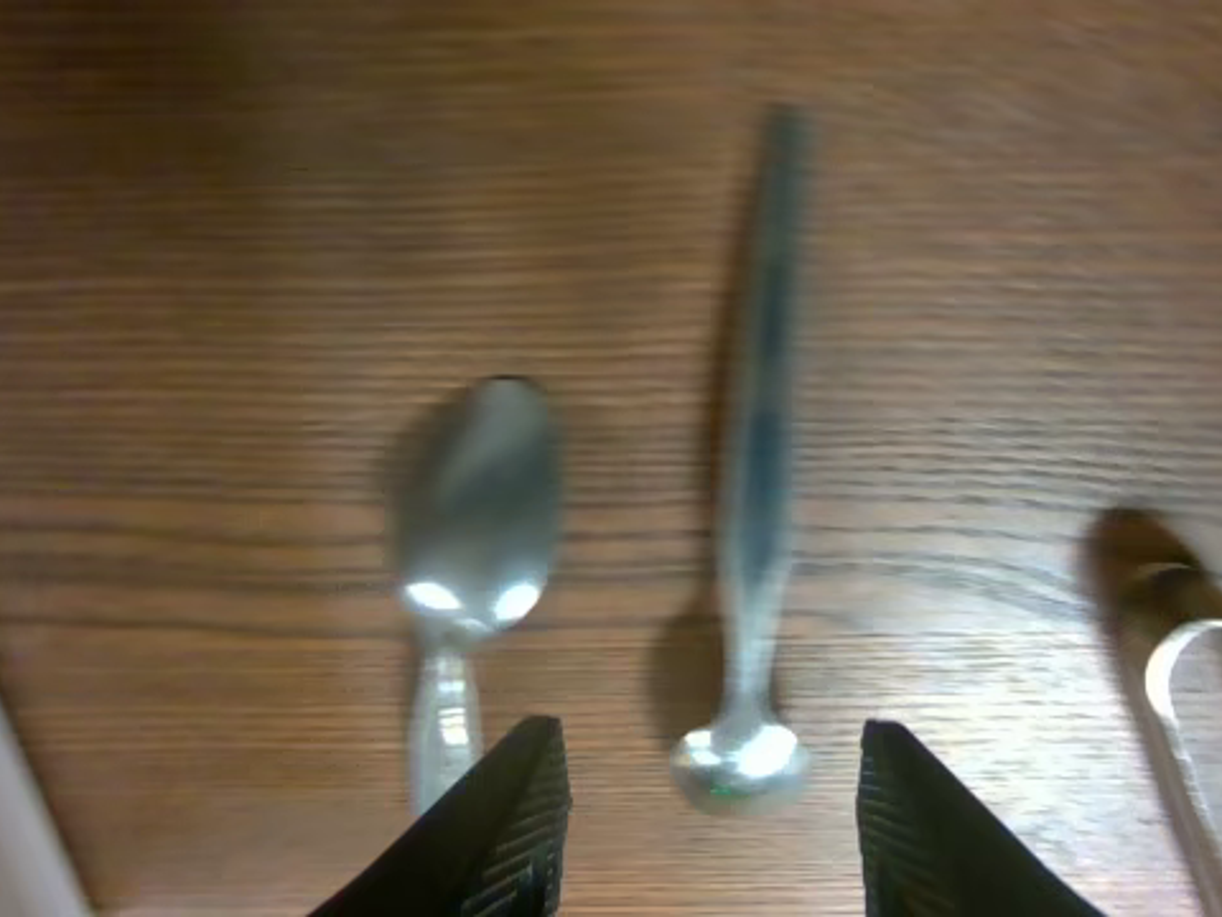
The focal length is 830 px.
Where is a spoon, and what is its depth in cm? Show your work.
Position in the image: (482, 487)
Edges: (403, 596), (538, 596)
Apparent size = 538 − 403 = 135 px
Real size ≈ 2.5 cm
Distance = focal length × real size / apparent size = 830 × 2.5 / 135 = 15.4 cm
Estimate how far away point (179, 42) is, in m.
0.123
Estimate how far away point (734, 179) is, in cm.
13.1
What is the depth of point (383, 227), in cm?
13.3
